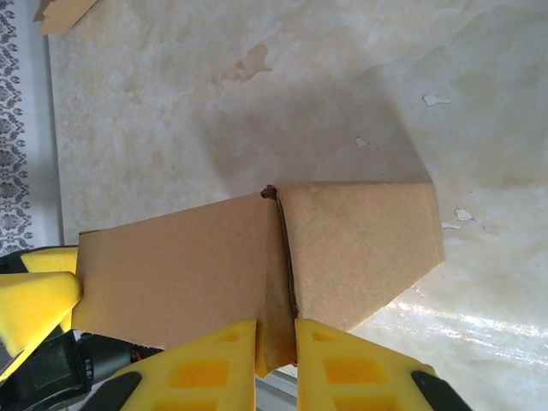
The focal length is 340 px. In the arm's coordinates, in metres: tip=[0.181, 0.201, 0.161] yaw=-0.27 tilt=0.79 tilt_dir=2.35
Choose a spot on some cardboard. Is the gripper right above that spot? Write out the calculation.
Cardboard: at (326, 253)
Going straight down, the gripper lands at: (276, 336)
Error right in the image ≈ 0.004 m
Error up in the image ≈ 0.021 m
Image right, in the arm's axes = (cos(yaw), sin(yaw)) = (cos(-0.27), sin(-0.27)) = (0.964, -0.267)
Image up, in the arm's axes = (-sin(yaw), cos(yaw)) = (0.267, 0.964)
Move = error right · image right + error up · image up = 0.004 · (0.964, -0.267) + 0.021 · (0.267, 0.964) = (0.009, 0.019) m
Goal = tip + move = (0.181, 0.201) + (0.009, 0.019) = (0.190, 0.220) m
Distance to move = √(0.009² + 0.019²) = 0.021 m
Lined up (within 0.02 m)? 0.021 ≥ 0.02, so no
